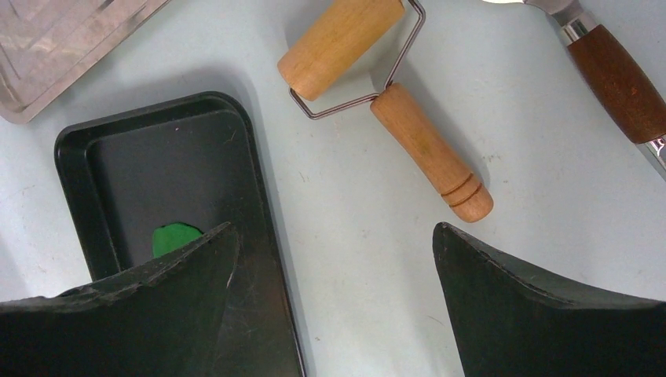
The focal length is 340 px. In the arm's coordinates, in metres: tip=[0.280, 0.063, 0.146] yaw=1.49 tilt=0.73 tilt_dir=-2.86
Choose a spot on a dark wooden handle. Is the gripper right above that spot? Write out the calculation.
Dark wooden handle: pixel (623, 88)
Where the gripper would land: (388, 176)
Offset right in the picture ~ 0.146 m
Offset up in the picture ~ 0.065 m
Picture right, in the arm's axes = (cos(yaw), sin(yaw)) = (cos(1.49), sin(1.49)) = (0.081, 0.997)
Picture up, in the arm's axes = (-sin(yaw), cos(yaw)) = (-0.997, 0.081)
Move = offset right * picture right + offset up * picture up = 0.146 * (0.081, 0.997) + 0.065 * (-0.997, 0.081) = (-0.053, 0.151) m
Target = tip + move = (0.280, 0.063) + (-0.053, 0.151) = (0.227, 0.214) m
Distance to move = sqrt((-0.053)**2 + 0.151**2) = 0.160 m
Lined up (within 0.02 m)? 0.160 >= 0.02, so no
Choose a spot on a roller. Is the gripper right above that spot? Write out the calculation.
Roller: pixel (354, 23)
Where the gripper would land: (388, 176)
Offset right in the picture ~ -0.019 m
Offset up in the picture ~ 0.111 m
Picture right, in the arm's axes = (cos(yaw), sin(yaw)) = (cos(1.49), sin(1.49)) = (0.081, 0.997)
Picture up, in the arm's axes = (-sin(yaw), cos(yaw)) = (-0.997, 0.081)
Move = offset right * picture right + offset up * picture up = -0.019 * (0.081, 0.997) + 0.111 * (-0.997, 0.081) = (-0.112, -0.010) m
Target = tip + move = (0.280, 0.063) + (-0.112, -0.010) = (0.168, 0.053) m
Distance to move = sqrt((-0.112)**2 + (-0.010)**2) = 0.112 m
Lined up (within 0.02 m)? 0.112 >= 0.02, so no
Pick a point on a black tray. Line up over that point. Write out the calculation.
Black tray: pixel (158, 166)
Where the gripper would land: (388, 176)
Offset right in the picture ~ -0.238 m
Offset up in the picture ~ 0.001 m
Picture right, in the arm's axes = (cos(yaw), sin(yaw)) = (cos(1.49), sin(1.49)) = (0.081, 0.997)
Picture up, in the arm's axes = (-sin(yaw), cos(yaw)) = (-0.997, 0.081)
Move = offset right * picture right + offset up * picture up = -0.238 * (0.081, 0.997) + 0.001 * (-0.997, 0.081) = (-0.020, -0.237) m
Target = tip + move = (0.280, 0.063) + (-0.020, -0.237) = (0.260, -0.174) m
Distance to move = sqrt((-0.020)**2 + (-0.237)**2) = 0.238 m
Already lined up (within 0.02 m)? 0.238 >= 0.02, so no
